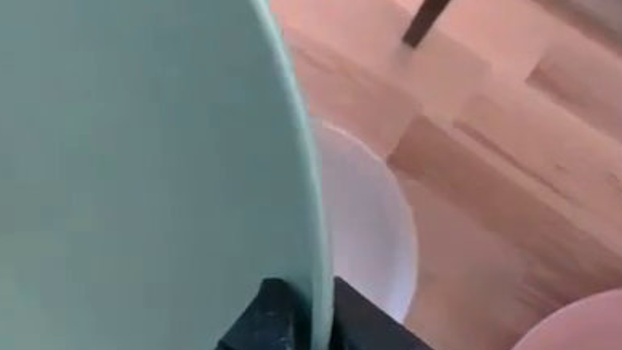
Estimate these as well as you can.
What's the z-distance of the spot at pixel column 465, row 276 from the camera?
Around 356 mm.
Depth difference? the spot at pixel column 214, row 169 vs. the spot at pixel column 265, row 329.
Around 34 mm.
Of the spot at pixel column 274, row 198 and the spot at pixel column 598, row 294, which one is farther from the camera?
The spot at pixel column 598, row 294.
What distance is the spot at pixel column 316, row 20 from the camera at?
Around 361 mm.
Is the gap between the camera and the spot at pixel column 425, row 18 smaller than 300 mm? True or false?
False.
